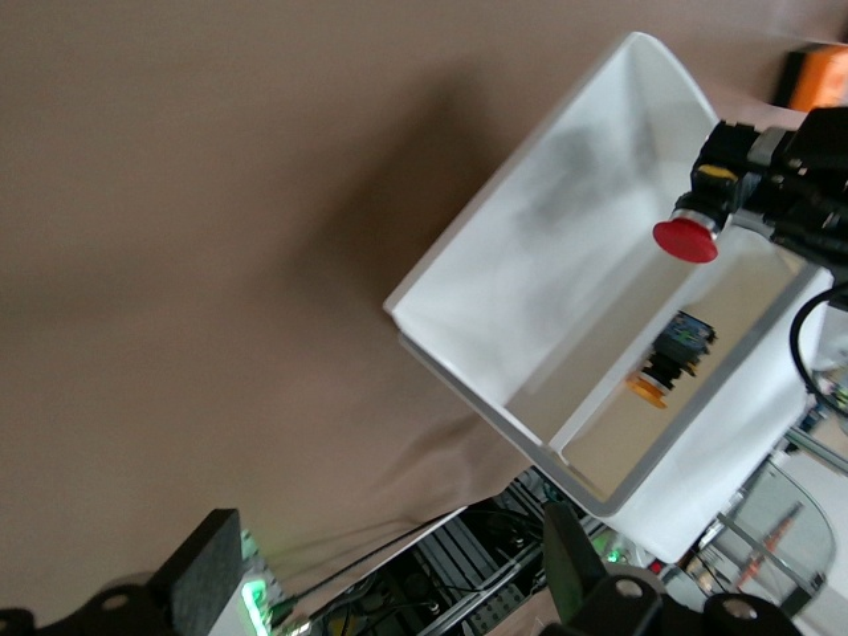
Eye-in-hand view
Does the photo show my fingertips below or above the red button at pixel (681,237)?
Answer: The fingertips appear below the red button at pixel (681,237) in the photo.
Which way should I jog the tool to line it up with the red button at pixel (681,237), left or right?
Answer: Right.
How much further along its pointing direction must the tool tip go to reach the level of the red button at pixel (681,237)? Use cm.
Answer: The red button at pixel (681,237): 19.2 centimeters.
